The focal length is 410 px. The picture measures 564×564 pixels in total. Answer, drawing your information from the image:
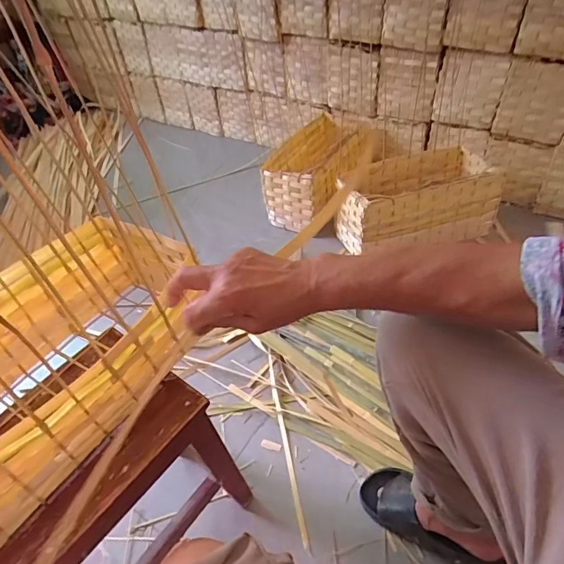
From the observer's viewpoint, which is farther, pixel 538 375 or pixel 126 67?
pixel 126 67

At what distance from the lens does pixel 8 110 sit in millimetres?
2268

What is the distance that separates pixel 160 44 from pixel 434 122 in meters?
1.348

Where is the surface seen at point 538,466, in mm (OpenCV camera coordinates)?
(213, 154, 344)

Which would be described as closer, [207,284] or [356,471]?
[207,284]

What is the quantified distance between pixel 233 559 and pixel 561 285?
0.351m

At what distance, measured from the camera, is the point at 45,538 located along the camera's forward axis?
0.424m

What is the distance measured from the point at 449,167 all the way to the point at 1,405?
4.053 feet

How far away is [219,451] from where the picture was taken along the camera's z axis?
61.5 centimetres

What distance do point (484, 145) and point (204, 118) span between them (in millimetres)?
1252

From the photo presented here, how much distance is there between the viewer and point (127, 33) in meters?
1.990

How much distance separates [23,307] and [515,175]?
128.8cm

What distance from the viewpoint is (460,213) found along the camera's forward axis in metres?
1.157

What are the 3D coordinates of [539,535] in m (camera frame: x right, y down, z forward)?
(0.203, 0.199, 0.325)

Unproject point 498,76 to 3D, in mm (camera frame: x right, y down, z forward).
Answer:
(578, -547, 1103)

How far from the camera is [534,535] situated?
32.8 cm

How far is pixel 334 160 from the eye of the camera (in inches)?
49.67

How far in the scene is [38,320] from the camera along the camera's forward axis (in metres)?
0.576

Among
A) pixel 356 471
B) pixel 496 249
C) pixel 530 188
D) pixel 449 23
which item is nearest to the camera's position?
pixel 496 249

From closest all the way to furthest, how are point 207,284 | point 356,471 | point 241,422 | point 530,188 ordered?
1. point 207,284
2. point 356,471
3. point 241,422
4. point 530,188

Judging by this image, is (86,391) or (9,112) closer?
(86,391)

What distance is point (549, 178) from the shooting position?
116.4cm

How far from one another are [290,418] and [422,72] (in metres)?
1.044
